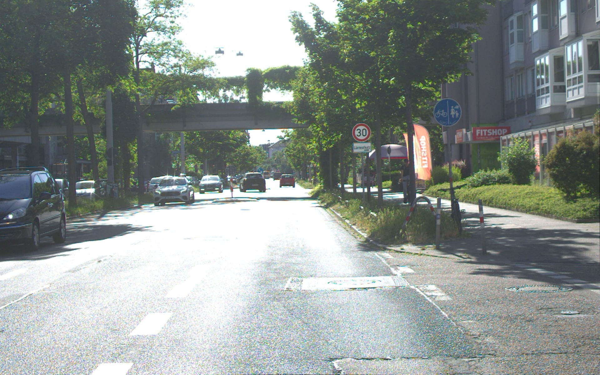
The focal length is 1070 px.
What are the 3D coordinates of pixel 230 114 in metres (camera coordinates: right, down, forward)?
(-4.55, -4.64, 72.07)

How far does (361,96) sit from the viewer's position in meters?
36.1

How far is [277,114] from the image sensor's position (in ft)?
234

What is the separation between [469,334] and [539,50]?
47360 millimetres

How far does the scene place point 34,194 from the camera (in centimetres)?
2323

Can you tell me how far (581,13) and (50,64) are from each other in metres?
22.3

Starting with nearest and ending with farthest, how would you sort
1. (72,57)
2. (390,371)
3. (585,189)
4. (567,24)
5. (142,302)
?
(390,371) → (142,302) → (585,189) → (72,57) → (567,24)

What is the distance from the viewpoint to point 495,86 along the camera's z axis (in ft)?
202

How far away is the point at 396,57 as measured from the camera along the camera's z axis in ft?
78.6

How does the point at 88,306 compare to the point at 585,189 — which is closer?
the point at 88,306

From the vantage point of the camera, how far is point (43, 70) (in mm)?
38101

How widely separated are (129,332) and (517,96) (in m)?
53.5

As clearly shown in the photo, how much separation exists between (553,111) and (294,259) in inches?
1324

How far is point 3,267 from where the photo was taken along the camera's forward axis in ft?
59.3

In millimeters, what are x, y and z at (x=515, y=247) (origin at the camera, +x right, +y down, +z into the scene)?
(3971, 1164, 19587)

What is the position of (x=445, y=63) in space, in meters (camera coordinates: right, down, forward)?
(3.27, -2.64, 23.78)

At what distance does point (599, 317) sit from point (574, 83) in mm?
38898

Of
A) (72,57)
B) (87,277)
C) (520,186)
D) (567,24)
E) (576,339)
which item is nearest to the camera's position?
(576,339)

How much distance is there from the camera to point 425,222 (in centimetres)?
2256

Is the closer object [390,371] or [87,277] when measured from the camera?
[390,371]

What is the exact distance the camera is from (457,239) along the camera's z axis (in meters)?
21.8

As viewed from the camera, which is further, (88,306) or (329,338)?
(88,306)

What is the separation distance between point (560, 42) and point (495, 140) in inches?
410
